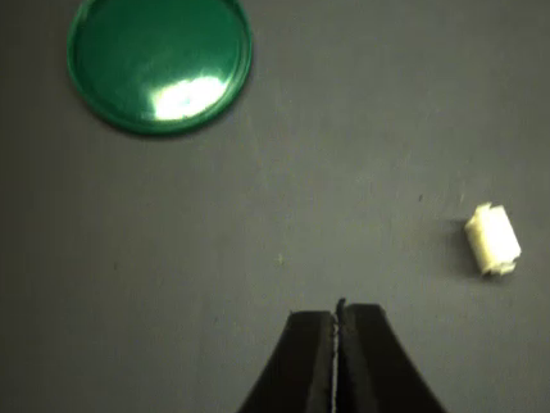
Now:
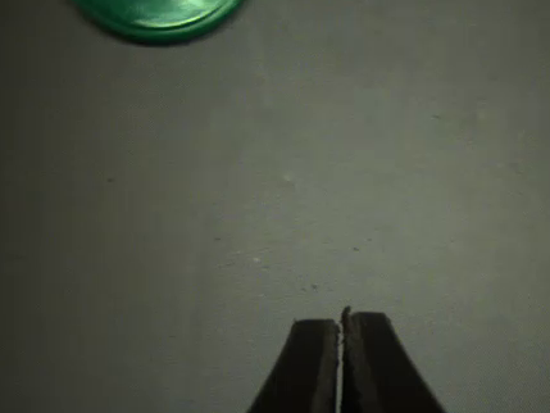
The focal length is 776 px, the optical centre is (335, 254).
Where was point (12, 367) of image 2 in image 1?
out of view
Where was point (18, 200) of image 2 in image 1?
[8, 407]
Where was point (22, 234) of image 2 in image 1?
out of view
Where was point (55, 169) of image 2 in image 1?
[41, 373]
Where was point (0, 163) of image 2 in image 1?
out of view
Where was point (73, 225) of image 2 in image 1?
out of view
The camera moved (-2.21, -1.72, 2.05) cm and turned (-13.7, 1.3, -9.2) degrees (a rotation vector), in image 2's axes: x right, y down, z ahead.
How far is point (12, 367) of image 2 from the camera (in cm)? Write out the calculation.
Same point in image 1: out of view, so can't triangulate
Estimated depth ≈ 31.1 cm
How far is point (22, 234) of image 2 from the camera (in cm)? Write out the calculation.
Same point in image 1: out of view, so can't triangulate
Estimated depth ≈ 31.7 cm
